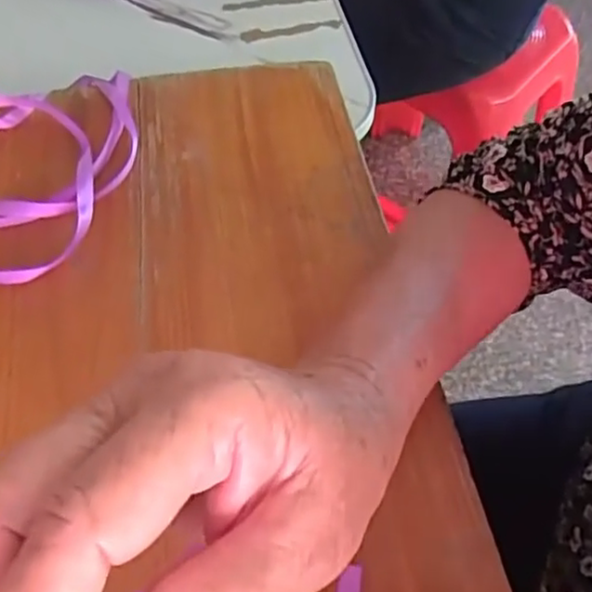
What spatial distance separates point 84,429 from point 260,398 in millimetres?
42

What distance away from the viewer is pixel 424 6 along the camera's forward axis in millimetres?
779

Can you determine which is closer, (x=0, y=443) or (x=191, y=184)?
(x=0, y=443)

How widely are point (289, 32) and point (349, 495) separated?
491 millimetres

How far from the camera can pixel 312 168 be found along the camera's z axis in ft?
1.380

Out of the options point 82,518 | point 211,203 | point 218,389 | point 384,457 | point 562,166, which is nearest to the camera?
point 82,518

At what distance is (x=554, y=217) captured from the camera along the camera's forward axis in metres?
0.316

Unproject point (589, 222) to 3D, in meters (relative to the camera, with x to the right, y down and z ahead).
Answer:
(0.138, -0.035, 0.310)

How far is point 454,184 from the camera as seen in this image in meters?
0.329

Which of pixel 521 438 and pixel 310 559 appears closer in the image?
pixel 310 559

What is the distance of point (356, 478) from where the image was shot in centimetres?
17.9

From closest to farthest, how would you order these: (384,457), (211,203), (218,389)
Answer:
(218,389) < (384,457) < (211,203)

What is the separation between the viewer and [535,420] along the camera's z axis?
1.795 ft

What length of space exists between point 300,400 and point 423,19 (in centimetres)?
73.6

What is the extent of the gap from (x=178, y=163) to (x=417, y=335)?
0.233 m

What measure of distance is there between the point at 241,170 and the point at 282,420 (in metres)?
0.280

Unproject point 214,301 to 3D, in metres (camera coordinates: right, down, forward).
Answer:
(-0.044, 0.002, 0.361)

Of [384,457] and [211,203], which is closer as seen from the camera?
[384,457]

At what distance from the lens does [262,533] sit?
0.158 metres

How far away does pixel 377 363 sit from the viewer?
228mm

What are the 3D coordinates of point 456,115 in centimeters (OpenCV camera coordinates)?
(23.7, -26.6, 95.5)

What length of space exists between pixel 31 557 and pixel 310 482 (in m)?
0.064

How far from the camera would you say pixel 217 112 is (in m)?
0.448
